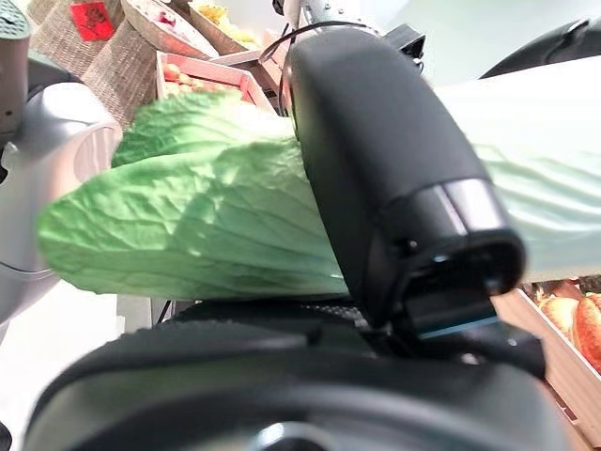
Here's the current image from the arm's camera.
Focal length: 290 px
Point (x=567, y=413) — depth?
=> 38.8 cm
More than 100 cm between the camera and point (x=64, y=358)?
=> no
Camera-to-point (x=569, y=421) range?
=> 38.6 cm
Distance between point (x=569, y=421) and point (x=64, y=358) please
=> 96.4 cm
